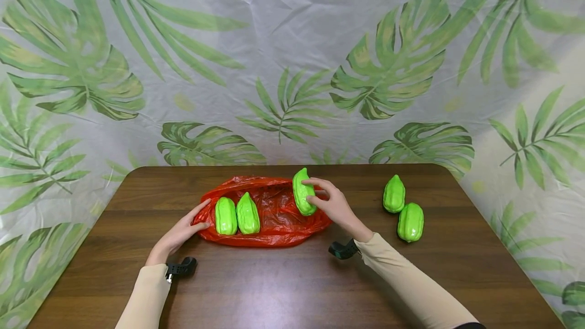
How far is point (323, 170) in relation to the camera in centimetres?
75.7

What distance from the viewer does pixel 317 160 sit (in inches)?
27.17

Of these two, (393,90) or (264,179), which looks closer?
(393,90)

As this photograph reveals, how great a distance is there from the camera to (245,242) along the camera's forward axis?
49.5 cm

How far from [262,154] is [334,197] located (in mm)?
295

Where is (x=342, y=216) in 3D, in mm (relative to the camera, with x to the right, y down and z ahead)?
(101, 105, 412)

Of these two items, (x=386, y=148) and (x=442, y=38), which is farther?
(x=386, y=148)

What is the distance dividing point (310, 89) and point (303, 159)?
0.890 feet

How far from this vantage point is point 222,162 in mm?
685

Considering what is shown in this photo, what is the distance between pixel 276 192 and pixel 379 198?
11.18 inches

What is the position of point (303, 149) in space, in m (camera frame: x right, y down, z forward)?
(0.045, -0.054, 0.645)

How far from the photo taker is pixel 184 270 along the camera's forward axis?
0.444 m

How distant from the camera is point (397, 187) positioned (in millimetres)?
589

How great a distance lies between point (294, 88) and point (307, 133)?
14.7 cm

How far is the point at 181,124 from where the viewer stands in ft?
1.835

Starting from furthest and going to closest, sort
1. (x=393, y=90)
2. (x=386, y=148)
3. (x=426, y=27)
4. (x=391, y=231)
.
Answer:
(x=386, y=148)
(x=391, y=231)
(x=393, y=90)
(x=426, y=27)

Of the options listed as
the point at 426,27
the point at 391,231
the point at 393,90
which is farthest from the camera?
the point at 391,231

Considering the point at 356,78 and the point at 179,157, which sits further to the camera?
the point at 179,157

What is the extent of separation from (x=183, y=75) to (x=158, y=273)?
16.67 inches

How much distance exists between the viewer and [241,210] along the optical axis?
1.750 ft

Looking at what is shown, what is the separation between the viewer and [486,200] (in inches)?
23.55

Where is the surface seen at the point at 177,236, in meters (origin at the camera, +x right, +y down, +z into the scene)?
(-0.225, 0.160, 0.450)

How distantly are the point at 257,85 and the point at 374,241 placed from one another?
407mm
